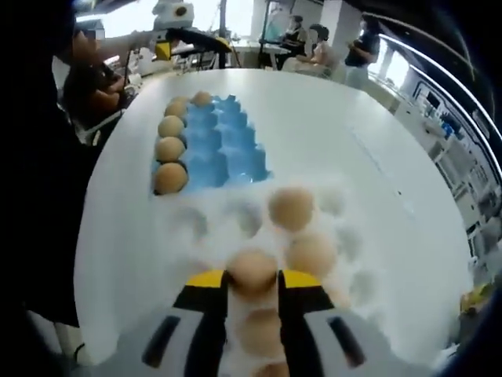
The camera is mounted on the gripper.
Q1. Width of the brown egg at (290, 204) greater than 9 centimeters?
A1. nope

Q2. What distance is there between the brown egg at (290, 204) and the blue egg tray at (222, 156), in cm? No need to be exact. Just the number.
A2. 10

Q3. What is the distance between the camera and the tan egg at (311, 254), in cm? No need to be exact. Just the number.
A3. 12

